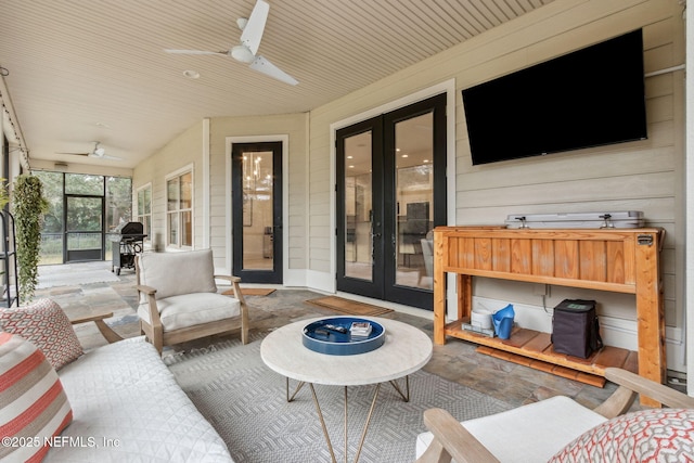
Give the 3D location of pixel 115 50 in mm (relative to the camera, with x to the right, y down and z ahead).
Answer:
(-2556, -2000, 3631)

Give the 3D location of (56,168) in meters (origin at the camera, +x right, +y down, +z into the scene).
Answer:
(-8.33, -1.81, 9.44)

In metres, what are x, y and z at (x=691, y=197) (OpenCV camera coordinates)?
(1.77, -0.17, 1.69)

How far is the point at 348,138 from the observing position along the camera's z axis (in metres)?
4.91

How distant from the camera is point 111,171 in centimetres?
1045

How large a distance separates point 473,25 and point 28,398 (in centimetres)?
401

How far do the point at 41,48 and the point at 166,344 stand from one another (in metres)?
3.57

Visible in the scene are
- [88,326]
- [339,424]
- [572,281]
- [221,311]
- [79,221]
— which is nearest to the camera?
[339,424]

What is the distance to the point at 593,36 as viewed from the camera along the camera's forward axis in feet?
8.78

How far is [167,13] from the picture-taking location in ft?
9.80

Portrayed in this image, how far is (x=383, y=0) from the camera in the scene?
289 centimetres

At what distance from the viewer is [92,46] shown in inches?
139

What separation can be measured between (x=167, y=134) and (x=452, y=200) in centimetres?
644

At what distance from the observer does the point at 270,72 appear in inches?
134

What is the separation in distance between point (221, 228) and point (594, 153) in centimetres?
539

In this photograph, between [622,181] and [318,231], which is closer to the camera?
[622,181]

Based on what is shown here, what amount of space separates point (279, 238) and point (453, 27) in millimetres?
3931

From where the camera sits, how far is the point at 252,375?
7.83 feet

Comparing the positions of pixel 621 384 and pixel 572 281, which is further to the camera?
pixel 572 281

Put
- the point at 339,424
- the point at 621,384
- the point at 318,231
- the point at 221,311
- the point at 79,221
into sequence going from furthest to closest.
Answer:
the point at 79,221 > the point at 318,231 > the point at 221,311 > the point at 339,424 > the point at 621,384

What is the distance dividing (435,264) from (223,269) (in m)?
4.14

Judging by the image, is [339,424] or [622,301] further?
[622,301]

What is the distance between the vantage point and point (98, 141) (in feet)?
25.3
